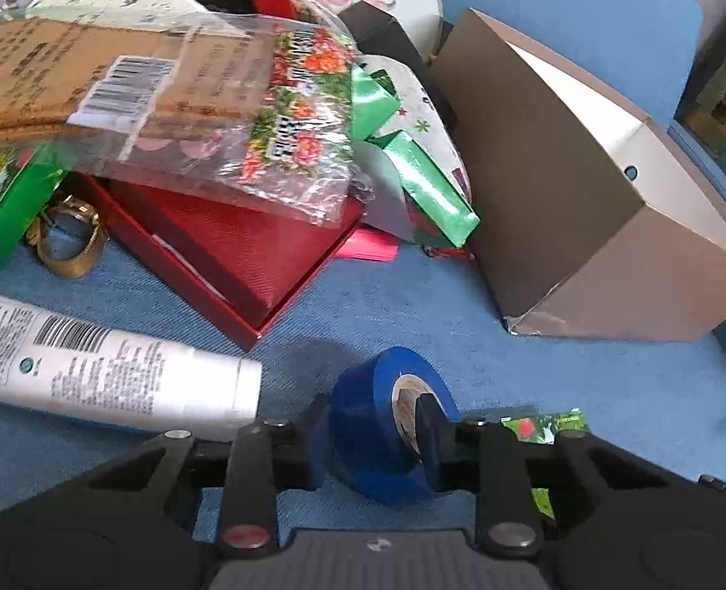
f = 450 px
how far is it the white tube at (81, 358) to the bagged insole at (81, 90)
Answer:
8.5 centimetres.
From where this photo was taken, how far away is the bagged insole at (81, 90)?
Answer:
11.4 centimetres.
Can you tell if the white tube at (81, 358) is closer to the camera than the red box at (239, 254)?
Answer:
Yes.
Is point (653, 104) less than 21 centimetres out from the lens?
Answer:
No.
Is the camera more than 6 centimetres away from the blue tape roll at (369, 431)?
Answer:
Yes.
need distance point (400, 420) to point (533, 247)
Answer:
14.6 centimetres.
